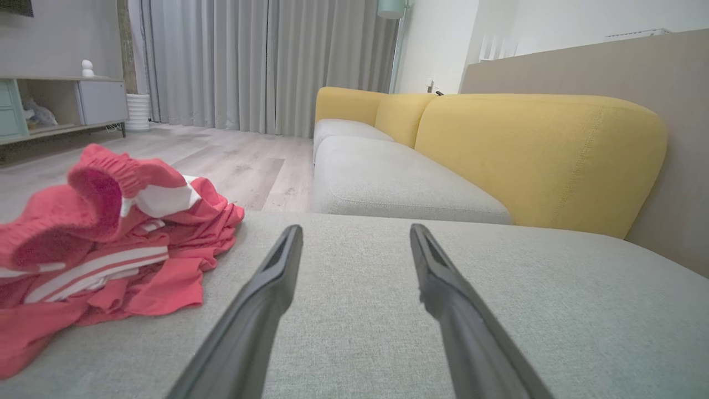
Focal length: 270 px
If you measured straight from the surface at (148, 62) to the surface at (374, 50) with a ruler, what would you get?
271.5 centimeters.
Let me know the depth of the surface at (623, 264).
43.8 centimeters.
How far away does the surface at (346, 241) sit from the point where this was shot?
38.9 centimeters.
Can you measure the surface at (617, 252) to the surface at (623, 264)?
6.0 centimeters.
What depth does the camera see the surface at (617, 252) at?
48.6 centimeters.
